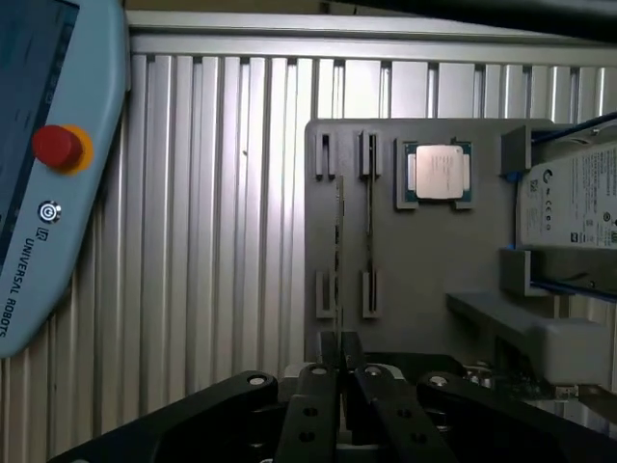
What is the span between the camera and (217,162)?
0.322 m

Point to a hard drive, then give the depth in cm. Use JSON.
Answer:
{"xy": [569, 203], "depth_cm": 24.5}

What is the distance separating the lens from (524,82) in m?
0.322

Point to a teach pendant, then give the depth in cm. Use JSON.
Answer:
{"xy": [48, 145], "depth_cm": 26.8}

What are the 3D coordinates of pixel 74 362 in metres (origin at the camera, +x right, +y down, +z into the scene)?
(-0.204, 0.110, 0.328)

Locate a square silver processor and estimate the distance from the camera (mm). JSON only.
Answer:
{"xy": [436, 174], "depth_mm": 298}

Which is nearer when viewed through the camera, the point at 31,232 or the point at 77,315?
the point at 31,232

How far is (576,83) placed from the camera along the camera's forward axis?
0.320 metres

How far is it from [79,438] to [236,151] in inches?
11.14

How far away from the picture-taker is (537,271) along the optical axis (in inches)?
10.98

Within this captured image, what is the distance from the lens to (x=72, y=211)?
28.7cm

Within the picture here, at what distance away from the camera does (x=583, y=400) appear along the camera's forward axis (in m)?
0.231

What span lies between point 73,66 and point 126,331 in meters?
0.215

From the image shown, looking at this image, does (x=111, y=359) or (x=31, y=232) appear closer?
(x=31, y=232)

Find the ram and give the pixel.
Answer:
(337, 253)

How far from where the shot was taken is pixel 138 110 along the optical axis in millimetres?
321

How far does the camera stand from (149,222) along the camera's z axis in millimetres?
323

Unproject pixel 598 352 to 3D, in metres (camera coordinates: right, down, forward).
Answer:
(0.136, 0.055, 0.175)

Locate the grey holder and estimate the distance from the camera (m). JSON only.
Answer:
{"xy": [424, 261], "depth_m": 0.313}

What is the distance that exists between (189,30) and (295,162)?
0.144m

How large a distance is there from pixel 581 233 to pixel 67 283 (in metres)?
0.368
